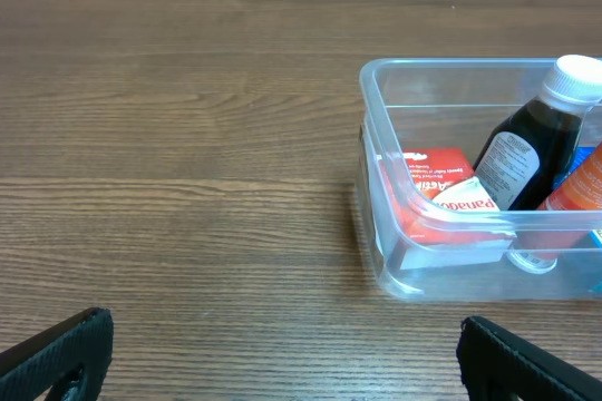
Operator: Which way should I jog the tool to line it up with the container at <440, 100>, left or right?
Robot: right
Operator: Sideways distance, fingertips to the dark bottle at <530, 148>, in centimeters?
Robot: 15.5 cm right
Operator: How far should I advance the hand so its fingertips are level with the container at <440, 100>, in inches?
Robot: 7.5 in
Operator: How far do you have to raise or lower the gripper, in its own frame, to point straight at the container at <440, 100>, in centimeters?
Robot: 2.4 cm up
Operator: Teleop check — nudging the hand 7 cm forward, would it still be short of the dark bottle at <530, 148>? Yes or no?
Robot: yes
